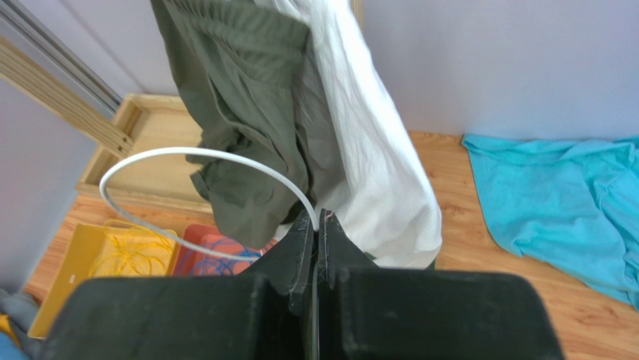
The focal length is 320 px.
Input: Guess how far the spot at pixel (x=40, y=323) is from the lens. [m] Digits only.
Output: 0.504
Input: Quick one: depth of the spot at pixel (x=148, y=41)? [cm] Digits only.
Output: 57.1
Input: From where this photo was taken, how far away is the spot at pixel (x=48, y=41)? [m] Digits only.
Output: 0.610
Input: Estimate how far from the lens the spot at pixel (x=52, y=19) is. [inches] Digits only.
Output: 22.7
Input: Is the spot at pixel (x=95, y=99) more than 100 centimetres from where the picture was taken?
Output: nope
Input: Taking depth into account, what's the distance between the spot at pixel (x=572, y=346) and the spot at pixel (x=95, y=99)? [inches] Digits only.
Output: 39.3
